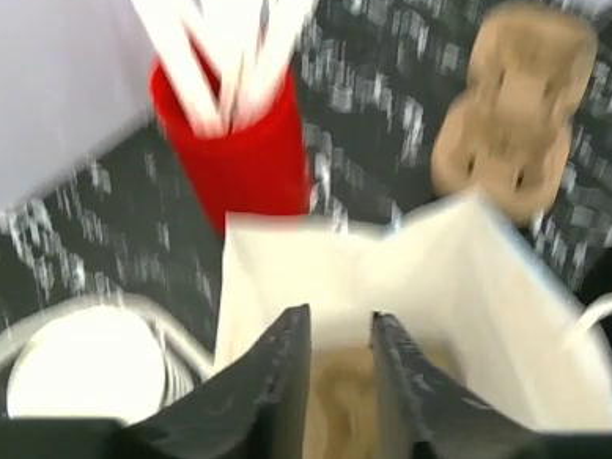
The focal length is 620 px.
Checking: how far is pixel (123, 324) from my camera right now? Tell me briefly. The scene depth at pixel (123, 324) is 36 centimeters.
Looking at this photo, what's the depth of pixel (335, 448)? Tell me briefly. The distance between the lens and pixel (335, 448) is 40 centimeters.
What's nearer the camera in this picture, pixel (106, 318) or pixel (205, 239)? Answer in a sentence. Of pixel (106, 318) and pixel (205, 239), the lower depth value goes to pixel (106, 318).
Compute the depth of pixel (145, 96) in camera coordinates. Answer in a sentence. Seen from the camera, pixel (145, 96) lies at a depth of 64 centimeters.
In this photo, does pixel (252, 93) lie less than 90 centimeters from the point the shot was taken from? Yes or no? Yes.
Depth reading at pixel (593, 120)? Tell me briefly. By my estimate, pixel (593, 120) is 59 centimeters from the camera.
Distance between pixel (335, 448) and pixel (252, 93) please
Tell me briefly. The distance from pixel (335, 448) to pixel (252, 93) is 28 centimeters.
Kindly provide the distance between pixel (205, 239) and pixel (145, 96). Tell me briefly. Pixel (205, 239) and pixel (145, 96) are 17 centimeters apart.
